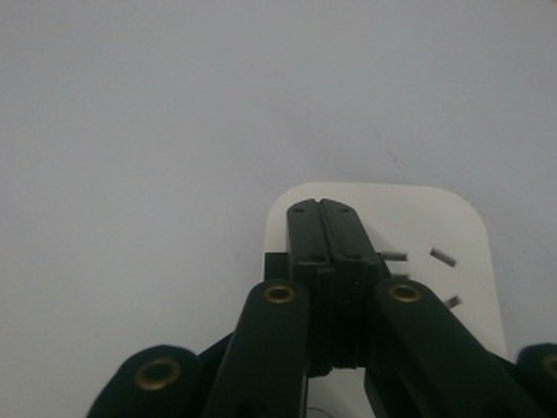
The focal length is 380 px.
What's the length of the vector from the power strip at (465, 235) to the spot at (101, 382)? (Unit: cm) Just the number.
12.9
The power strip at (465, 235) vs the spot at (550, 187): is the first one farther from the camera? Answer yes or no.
No.
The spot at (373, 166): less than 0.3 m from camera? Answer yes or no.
Yes.
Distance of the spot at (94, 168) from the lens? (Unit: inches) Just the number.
6.6
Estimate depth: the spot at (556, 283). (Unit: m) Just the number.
0.139
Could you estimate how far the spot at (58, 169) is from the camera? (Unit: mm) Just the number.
168
